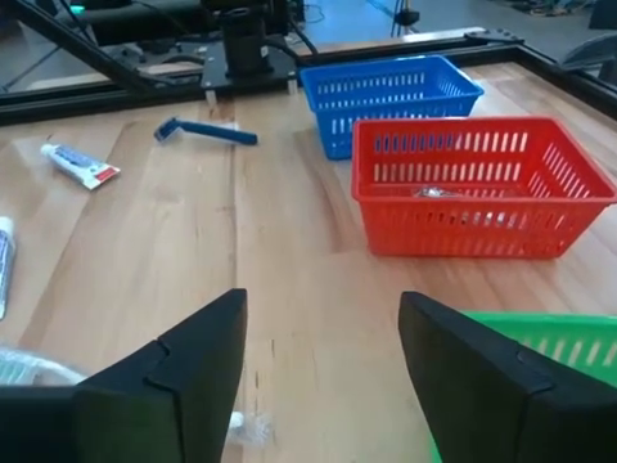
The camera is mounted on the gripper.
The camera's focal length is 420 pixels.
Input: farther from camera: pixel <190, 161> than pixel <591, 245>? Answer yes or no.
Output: yes
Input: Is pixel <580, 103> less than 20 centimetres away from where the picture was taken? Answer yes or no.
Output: no
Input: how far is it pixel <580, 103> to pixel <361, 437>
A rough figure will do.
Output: about 45 centimetres
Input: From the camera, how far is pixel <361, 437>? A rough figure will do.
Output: about 20 centimetres
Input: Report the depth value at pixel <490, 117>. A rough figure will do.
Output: about 33 centimetres
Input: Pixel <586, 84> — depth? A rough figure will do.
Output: about 46 centimetres
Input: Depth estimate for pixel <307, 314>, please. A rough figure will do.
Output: about 26 centimetres
